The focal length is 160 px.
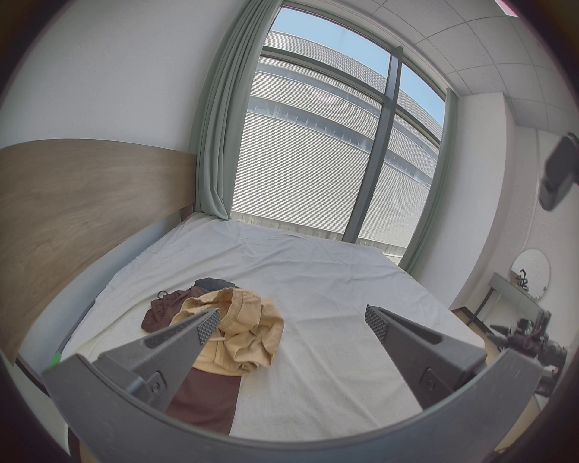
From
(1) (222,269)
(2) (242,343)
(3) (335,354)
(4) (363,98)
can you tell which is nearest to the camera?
(2) (242,343)

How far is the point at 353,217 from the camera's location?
5.392 ft

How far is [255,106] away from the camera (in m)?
1.097

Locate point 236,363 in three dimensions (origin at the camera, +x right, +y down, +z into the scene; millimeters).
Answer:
(-126, 316, 292)

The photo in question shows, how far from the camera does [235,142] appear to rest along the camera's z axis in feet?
3.511

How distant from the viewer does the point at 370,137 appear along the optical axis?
1400 millimetres

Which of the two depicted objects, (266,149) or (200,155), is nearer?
(200,155)

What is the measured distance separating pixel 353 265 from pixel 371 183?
0.903 metres

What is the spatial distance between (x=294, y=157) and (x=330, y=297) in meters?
1.190

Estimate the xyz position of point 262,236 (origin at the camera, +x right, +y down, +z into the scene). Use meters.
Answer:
(-0.204, 0.034, 1.174)

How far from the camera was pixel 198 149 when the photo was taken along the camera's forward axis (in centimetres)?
102.0

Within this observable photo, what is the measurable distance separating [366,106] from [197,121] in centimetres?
163.8

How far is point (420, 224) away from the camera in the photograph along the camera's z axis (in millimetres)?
1626

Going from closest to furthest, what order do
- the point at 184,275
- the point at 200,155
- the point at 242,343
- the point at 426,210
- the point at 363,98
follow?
the point at 242,343 → the point at 184,275 → the point at 200,155 → the point at 363,98 → the point at 426,210

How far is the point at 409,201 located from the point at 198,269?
2222 mm

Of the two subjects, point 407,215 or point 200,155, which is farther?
point 407,215

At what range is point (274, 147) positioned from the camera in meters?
1.265

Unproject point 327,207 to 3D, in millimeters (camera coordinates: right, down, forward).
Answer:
(406, -259, 1595)

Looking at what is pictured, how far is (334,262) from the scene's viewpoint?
1.072 meters

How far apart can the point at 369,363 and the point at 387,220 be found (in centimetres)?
166.3

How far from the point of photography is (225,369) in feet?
0.917

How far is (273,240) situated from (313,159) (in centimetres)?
85.6

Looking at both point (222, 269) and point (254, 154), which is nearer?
point (222, 269)
